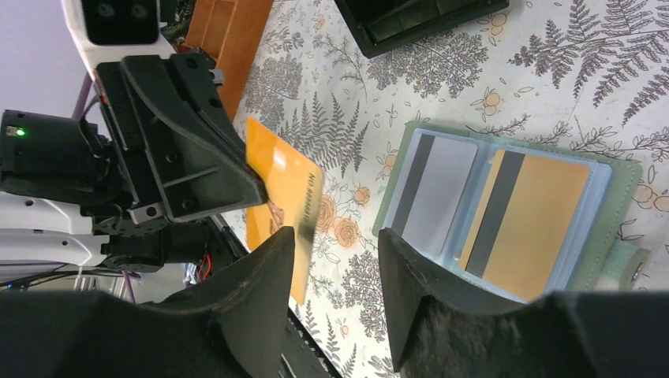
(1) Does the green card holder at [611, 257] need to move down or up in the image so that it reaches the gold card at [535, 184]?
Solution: Up.
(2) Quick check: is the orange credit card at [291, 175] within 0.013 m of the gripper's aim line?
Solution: No.
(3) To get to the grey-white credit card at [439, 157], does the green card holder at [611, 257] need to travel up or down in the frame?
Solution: Up.
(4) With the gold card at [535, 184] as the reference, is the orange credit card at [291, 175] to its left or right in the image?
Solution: Left.
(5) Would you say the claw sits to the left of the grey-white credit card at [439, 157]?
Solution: Yes.
